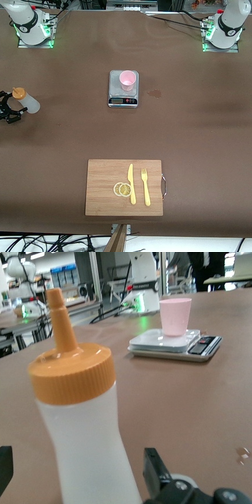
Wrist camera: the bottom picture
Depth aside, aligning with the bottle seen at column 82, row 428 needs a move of 0.2 centimeters right and 2.2 centimeters up.
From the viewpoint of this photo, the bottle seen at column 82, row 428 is 15.2 centimeters away.
